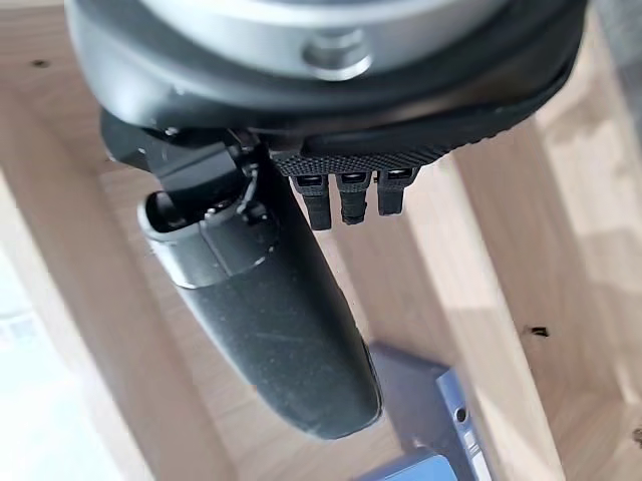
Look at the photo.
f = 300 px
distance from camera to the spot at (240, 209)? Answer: 55 millimeters
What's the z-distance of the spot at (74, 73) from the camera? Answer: 258 millimeters
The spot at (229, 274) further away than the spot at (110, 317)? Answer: nope
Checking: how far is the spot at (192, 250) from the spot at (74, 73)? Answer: 315 millimeters
